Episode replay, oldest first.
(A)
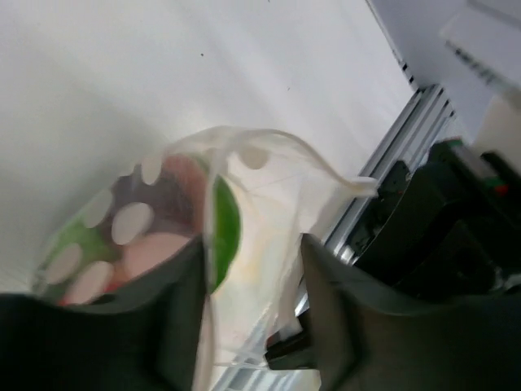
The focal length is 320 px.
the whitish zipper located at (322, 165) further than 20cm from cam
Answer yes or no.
yes
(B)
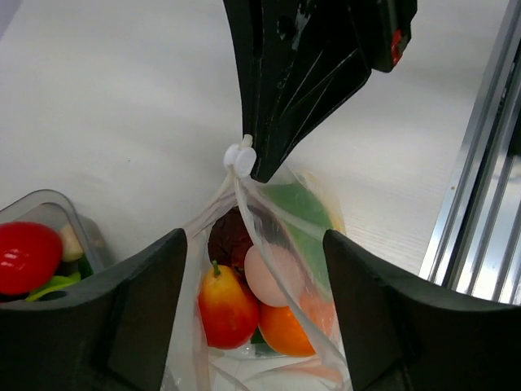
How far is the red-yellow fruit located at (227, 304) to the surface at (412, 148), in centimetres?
approx 30.0cm
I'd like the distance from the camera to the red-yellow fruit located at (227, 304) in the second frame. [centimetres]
The red-yellow fruit located at (227, 304) in the second frame sits about 29.2cm away.
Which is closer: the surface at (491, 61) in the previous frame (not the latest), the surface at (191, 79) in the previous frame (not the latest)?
Looks like the surface at (491, 61) in the previous frame (not the latest).
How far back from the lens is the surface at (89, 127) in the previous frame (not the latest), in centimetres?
32.7cm from the camera.
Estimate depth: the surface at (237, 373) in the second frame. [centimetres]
38.4cm.
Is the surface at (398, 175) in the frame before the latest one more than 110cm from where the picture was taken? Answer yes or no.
no
